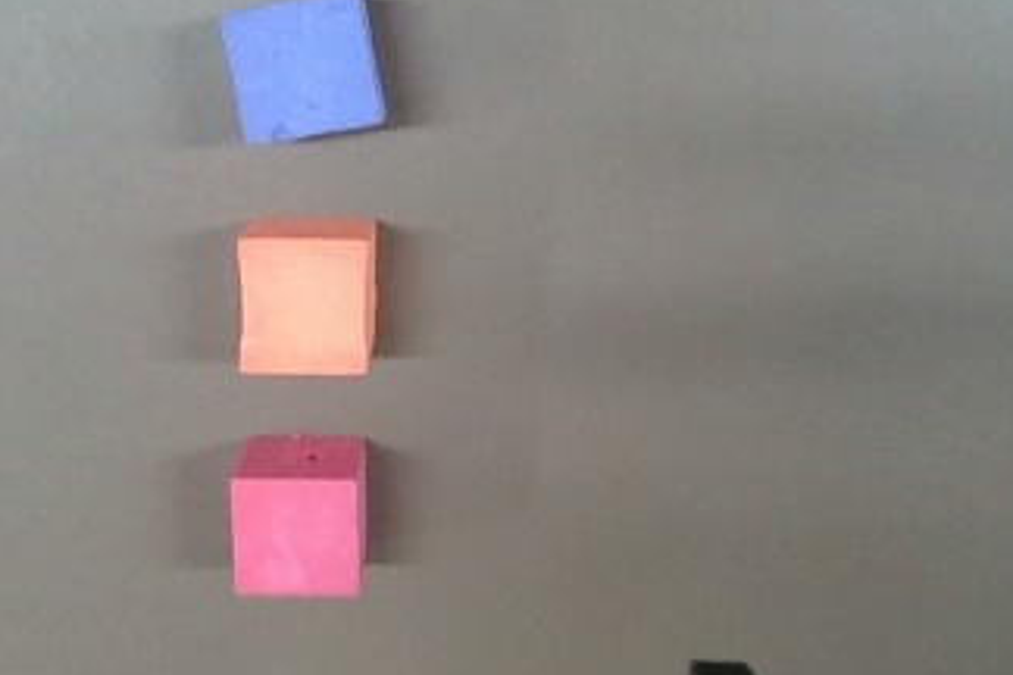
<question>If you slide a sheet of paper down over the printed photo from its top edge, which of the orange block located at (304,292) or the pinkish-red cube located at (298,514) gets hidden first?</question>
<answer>the orange block</answer>
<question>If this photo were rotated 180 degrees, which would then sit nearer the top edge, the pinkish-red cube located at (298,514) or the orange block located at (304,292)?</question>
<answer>the pinkish-red cube</answer>
